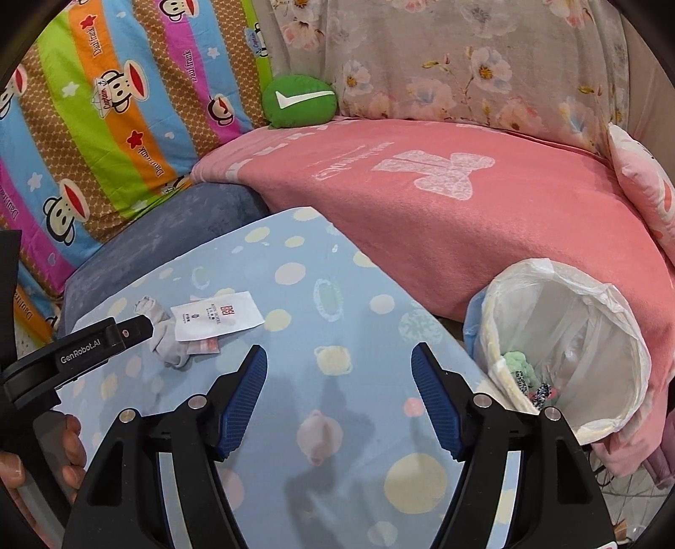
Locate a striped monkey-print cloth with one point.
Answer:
(105, 105)

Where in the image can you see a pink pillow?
(641, 178)

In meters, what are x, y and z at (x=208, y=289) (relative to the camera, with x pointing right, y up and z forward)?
(-0.201, -0.008, 0.367)

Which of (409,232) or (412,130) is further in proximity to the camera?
(412,130)

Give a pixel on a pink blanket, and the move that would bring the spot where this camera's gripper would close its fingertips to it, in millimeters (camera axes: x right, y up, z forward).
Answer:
(464, 202), offset (196, 164, 236)

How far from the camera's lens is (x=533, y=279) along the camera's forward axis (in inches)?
11.15

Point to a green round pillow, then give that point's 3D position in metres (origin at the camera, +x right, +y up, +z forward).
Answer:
(299, 101), at (-0.181, 0.834, 0.974)

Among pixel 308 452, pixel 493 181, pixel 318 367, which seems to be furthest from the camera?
pixel 493 181

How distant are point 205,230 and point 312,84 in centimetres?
89.5

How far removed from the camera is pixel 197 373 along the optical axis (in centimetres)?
26.2

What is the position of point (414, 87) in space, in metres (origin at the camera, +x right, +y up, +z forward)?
(0.291, 0.761, 0.774)

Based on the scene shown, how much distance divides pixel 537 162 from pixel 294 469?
0.776 meters

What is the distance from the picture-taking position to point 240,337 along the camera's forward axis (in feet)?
0.961

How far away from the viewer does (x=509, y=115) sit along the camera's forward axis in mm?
627

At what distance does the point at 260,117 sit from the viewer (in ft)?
3.343

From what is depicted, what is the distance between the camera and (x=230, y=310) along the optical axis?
30.6 cm

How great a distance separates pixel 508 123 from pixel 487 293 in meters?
0.828

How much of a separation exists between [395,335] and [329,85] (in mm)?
1256

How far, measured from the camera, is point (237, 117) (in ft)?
3.001

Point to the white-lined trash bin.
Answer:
[565, 350]

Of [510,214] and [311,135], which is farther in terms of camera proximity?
[311,135]

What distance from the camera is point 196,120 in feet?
2.530
